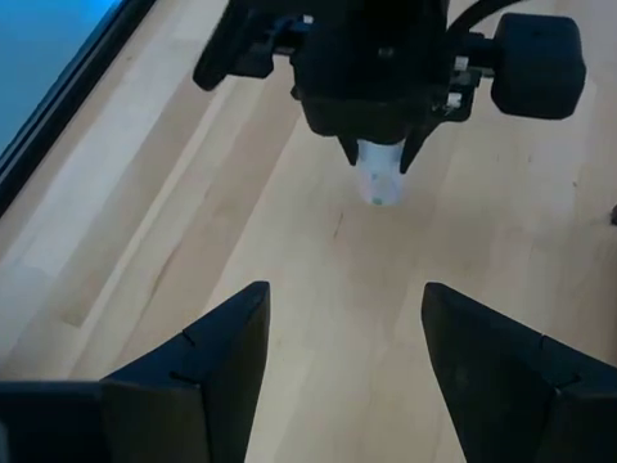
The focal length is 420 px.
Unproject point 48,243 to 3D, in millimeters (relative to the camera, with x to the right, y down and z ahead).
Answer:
(-240, 11, 380)

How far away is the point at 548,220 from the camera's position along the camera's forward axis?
12.12 inches

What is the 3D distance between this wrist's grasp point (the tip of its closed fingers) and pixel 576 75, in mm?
161

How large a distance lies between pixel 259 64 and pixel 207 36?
270mm

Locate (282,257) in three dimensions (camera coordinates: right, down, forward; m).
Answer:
(-0.021, 0.021, 0.333)

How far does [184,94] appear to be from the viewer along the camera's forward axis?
42.8cm

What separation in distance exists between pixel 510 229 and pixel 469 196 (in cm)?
4.0

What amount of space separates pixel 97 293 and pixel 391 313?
0.244 m

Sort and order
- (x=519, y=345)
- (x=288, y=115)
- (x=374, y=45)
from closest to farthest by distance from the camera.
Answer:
(x=519, y=345) → (x=374, y=45) → (x=288, y=115)

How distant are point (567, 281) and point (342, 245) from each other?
0.161m

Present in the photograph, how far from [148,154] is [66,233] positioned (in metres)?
0.105

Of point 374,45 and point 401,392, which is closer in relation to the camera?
point 374,45

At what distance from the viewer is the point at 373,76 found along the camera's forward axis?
164 millimetres

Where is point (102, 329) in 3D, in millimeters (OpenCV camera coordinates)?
(-167, 80, 335)

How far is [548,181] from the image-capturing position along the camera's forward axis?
32.0cm

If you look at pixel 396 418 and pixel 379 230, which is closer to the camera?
pixel 396 418

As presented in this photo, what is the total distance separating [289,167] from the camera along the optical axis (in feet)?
1.207

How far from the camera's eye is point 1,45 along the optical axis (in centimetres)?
204.9

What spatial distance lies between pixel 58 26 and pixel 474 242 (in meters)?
2.420

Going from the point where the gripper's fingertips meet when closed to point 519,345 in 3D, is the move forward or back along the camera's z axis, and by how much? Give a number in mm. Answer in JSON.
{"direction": "back", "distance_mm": 38}

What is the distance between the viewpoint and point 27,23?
6.857 feet

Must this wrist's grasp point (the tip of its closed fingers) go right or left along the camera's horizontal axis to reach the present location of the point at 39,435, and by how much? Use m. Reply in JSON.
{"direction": "left", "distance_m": 0.034}

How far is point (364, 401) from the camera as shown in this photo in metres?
0.278

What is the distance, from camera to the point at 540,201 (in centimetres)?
31.5

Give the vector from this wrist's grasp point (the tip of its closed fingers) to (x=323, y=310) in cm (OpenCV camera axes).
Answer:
(0.1, 3.9, 20.0)

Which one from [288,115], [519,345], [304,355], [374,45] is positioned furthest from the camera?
[288,115]

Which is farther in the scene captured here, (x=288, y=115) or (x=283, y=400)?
(x=288, y=115)
